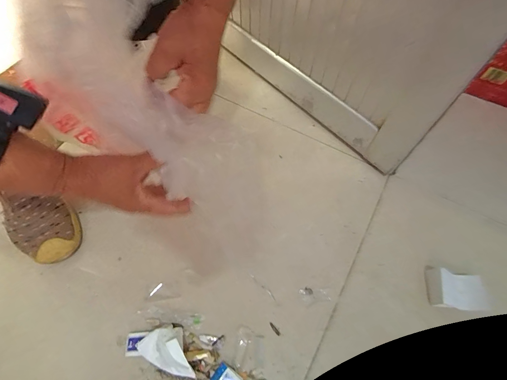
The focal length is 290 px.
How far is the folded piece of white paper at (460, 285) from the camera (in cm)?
43.6
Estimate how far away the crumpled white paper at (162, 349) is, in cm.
39.7
